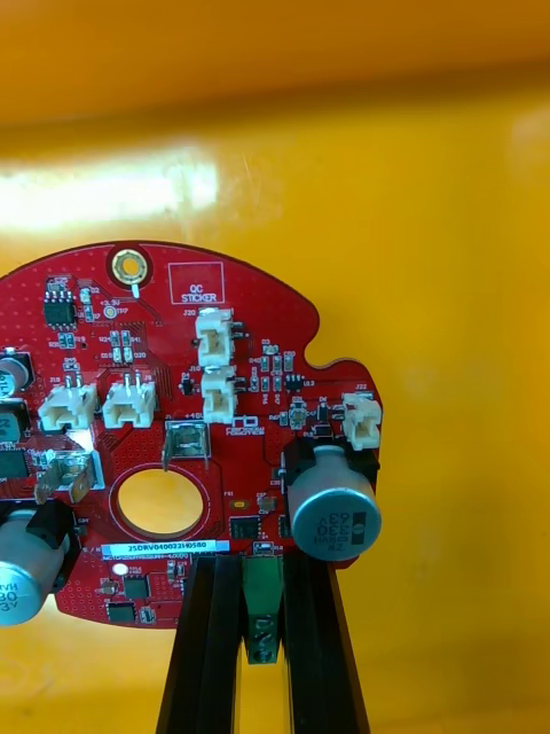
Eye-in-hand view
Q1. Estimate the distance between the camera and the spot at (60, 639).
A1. about 18.3 cm

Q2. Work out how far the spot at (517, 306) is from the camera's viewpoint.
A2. about 16.5 cm

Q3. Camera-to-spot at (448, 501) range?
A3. about 18.0 cm

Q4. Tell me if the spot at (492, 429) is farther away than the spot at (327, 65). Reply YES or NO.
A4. YES

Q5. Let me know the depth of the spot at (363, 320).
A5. about 16.3 cm

